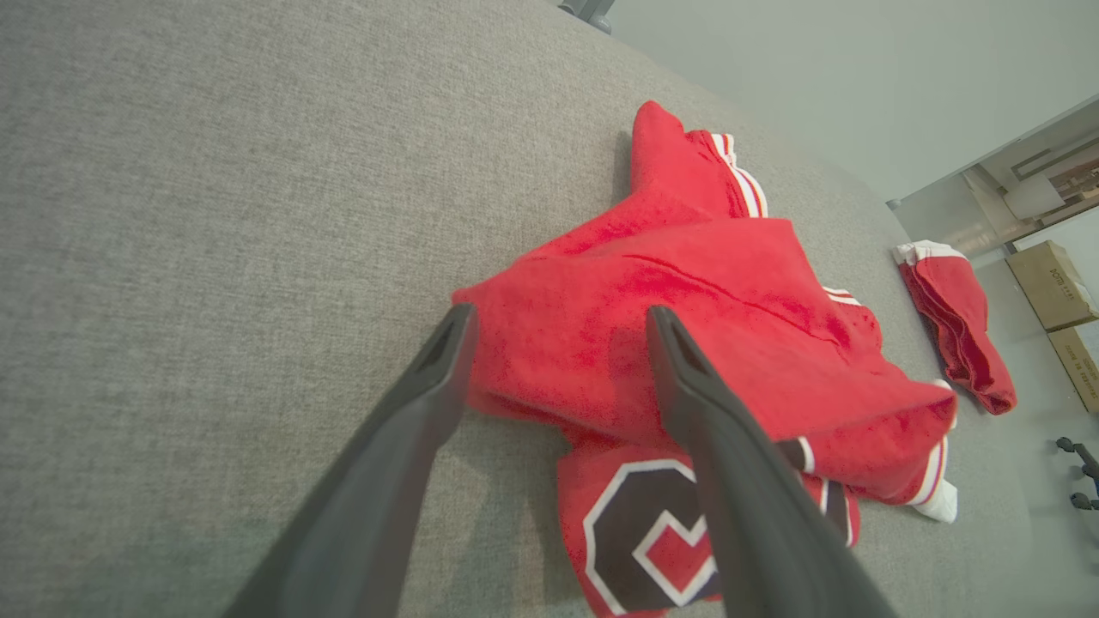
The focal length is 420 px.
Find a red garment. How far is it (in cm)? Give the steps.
Pixel: (937, 269)
Endpoints: (923, 241), (1002, 412)
Size in pixels = sqrt((1002 - 923)^2 + (412 - 241)^2) = 188 px
Actual size: about 18.5 cm
Distance = focal length * actual size / size in pixels = 420 * 18.5 / 188 = 41.3 cm
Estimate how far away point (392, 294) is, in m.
0.144
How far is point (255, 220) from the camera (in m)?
0.131
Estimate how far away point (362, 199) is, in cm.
15.2
